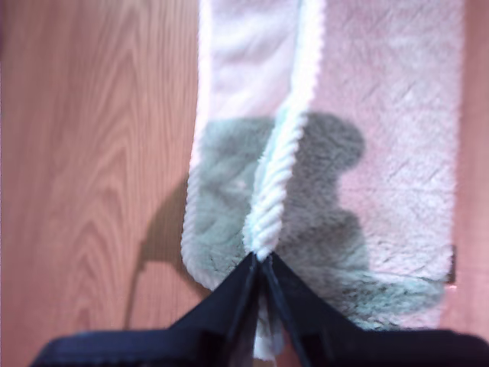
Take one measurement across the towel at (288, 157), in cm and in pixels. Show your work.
Physical span ≈ 15.5 cm
Edges: (192, 152), (454, 166)
Apparent span = sqrt((454 - 192)^2 + (166 - 152)^2) = 262 px
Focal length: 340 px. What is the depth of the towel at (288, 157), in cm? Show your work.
Distance = focal length * physical span / apparent span = 340 * 15.5 / 262 = 20.1 cm
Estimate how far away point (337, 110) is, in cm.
20.1
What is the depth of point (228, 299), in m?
0.094
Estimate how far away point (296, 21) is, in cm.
21.3
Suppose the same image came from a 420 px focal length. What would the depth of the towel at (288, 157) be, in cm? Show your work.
Distance = focal length * physical span / apparent span = 420 * 15.5 / 262 = 24.8 cm
